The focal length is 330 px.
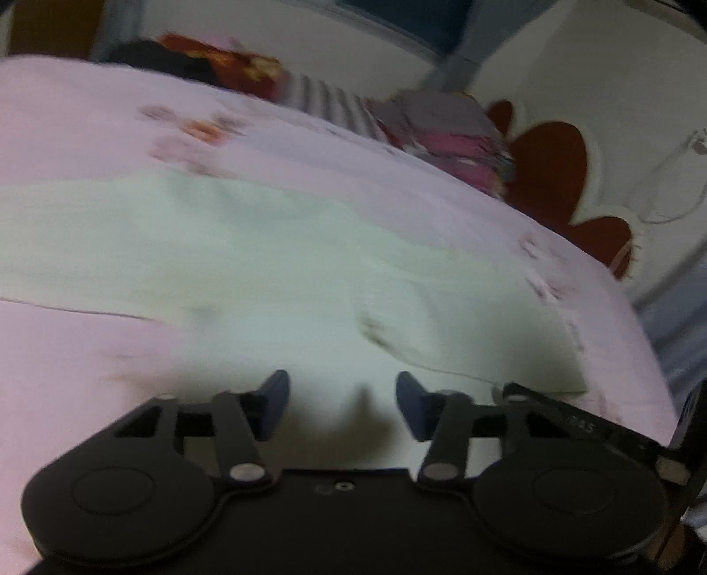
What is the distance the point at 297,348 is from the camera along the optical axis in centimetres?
21.2

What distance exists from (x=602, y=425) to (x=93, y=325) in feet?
1.026

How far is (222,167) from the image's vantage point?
0.916 ft

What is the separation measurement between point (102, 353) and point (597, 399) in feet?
1.911

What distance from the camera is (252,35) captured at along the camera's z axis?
1251 mm

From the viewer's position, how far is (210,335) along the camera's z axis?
18.7cm

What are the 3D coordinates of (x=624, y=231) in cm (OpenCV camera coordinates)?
(106.3, -26.4, 90.6)

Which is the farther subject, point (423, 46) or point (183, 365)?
point (423, 46)

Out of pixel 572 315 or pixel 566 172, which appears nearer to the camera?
pixel 572 315

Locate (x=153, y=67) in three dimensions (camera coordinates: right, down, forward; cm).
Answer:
(-57.2, -68.4, 66.0)

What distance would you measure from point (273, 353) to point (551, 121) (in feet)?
5.732

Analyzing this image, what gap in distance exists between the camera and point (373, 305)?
10.52 inches

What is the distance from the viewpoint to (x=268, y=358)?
19.8 cm

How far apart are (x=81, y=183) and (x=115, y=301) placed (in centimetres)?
12.6

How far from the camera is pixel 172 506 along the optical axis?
0.045 m

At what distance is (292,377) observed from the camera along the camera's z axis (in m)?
0.198

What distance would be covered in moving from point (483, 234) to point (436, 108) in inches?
49.01

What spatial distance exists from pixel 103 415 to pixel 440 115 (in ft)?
5.329

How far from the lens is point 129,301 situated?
17.2 cm

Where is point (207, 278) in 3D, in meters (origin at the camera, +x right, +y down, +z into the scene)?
(-0.095, -0.015, 0.209)

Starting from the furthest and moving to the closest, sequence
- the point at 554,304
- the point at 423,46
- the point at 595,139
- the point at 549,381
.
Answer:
the point at 423,46 > the point at 595,139 > the point at 554,304 > the point at 549,381

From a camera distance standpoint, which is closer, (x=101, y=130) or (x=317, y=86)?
(x=101, y=130)

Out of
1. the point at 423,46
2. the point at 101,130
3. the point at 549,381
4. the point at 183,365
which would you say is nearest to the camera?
the point at 183,365
